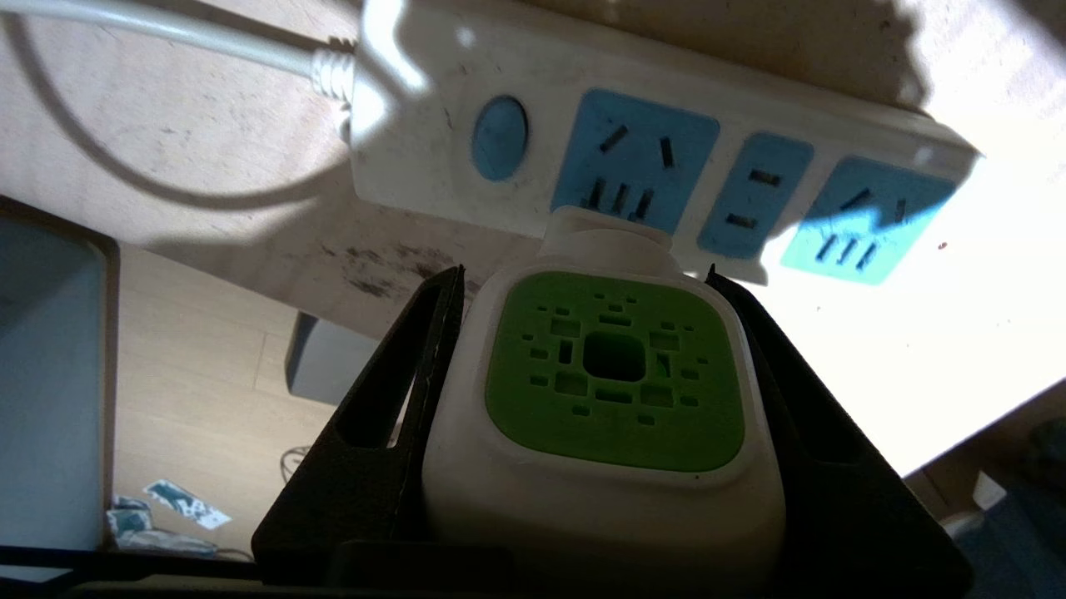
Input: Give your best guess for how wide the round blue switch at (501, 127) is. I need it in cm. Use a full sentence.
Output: The physical width of the round blue switch at (501, 127) comes out to 1.3 cm.
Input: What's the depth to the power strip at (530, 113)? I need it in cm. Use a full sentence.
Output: Seen from the camera, the power strip at (530, 113) lies at a depth of 13.0 cm.
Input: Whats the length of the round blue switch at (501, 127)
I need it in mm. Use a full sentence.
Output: From one end to the other, the round blue switch at (501, 127) is roughly 21 mm.
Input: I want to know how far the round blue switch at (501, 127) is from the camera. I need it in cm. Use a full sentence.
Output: The round blue switch at (501, 127) is at a depth of 13.1 cm.
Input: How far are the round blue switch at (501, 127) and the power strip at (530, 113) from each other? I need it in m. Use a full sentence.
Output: The Euclidean distance from the round blue switch at (501, 127) to the power strip at (530, 113) measures 0.008 m.
